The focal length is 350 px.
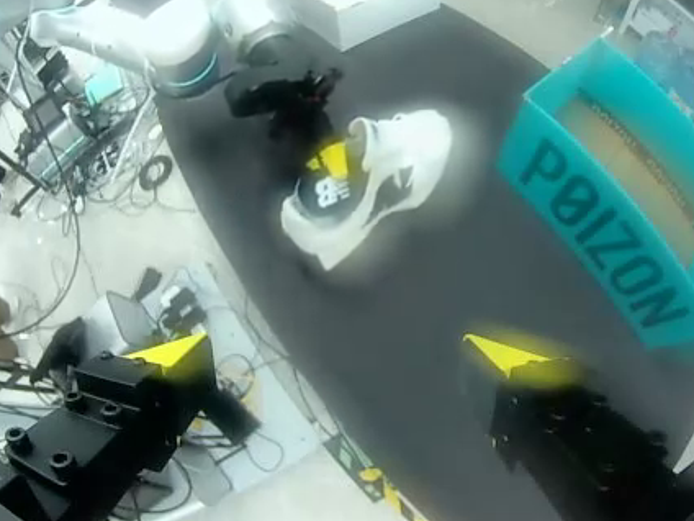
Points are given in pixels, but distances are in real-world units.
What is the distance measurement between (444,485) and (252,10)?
631 millimetres

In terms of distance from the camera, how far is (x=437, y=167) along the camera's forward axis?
46.6 centimetres

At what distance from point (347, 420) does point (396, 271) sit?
0.205 meters

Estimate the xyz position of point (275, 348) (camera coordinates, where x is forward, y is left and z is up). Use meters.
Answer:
(1.102, 0.232, -0.292)

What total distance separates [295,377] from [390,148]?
2.828 feet

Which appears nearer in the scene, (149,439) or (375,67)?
(149,439)

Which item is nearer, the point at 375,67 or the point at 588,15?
the point at 375,67

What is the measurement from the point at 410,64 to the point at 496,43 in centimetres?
21.9

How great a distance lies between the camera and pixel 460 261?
451mm

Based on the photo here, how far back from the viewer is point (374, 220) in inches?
17.48

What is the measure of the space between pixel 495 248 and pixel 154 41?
539mm

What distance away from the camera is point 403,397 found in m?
0.406

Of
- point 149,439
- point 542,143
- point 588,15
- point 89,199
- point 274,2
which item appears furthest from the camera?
point 588,15

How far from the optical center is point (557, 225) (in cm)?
43.4

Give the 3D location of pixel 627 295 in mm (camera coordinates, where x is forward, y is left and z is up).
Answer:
(365, -392, -65)

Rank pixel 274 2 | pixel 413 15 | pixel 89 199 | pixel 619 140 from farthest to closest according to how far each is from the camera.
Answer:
pixel 89 199
pixel 413 15
pixel 619 140
pixel 274 2

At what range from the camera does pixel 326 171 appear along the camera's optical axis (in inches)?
15.01

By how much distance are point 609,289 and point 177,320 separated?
1.197 metres

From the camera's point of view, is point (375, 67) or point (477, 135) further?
point (375, 67)

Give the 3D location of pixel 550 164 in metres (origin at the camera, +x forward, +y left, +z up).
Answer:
(0.375, -0.263, 0.114)

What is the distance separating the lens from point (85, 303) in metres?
1.306

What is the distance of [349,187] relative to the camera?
0.389 metres

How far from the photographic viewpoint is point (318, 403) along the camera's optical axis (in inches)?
42.41
